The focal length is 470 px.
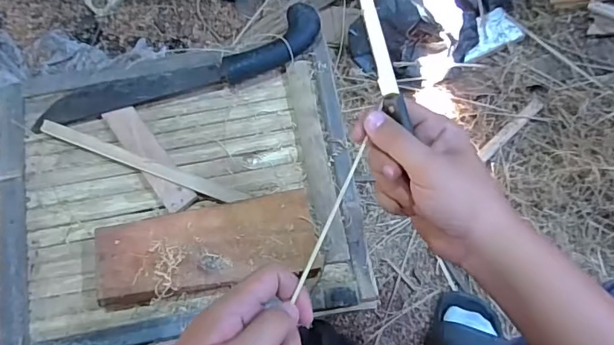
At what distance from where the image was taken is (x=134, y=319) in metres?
0.499

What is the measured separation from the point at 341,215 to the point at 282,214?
0.235 ft

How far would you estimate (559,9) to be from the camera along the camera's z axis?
1047 millimetres

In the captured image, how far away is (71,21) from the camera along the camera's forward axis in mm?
1042

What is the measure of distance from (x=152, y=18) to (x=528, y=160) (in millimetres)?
863

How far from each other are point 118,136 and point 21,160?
11.6 centimetres

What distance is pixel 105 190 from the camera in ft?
1.801

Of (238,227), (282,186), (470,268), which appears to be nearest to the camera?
(470,268)

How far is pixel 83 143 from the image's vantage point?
0.559 metres

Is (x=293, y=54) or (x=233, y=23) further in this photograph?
(x=233, y=23)

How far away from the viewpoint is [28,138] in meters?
0.566

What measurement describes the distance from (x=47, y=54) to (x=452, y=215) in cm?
93.6

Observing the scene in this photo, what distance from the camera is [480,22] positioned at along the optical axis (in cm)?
100.3

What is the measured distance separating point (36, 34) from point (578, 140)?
3.701ft

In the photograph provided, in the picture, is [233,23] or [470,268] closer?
[470,268]

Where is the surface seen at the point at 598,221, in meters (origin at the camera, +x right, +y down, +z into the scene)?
(0.551, 0.092, 0.896)

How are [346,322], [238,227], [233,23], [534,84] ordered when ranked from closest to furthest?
[238,227], [346,322], [534,84], [233,23]

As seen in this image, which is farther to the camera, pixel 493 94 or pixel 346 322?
pixel 493 94

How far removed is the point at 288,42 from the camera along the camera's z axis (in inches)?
22.48

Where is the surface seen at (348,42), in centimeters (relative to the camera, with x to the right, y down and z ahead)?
(9.0, -27.7, 101.3)

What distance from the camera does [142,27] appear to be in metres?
1.051

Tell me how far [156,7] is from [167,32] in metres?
0.088

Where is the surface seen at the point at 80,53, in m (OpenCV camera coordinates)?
(-0.470, -0.246, 0.983)
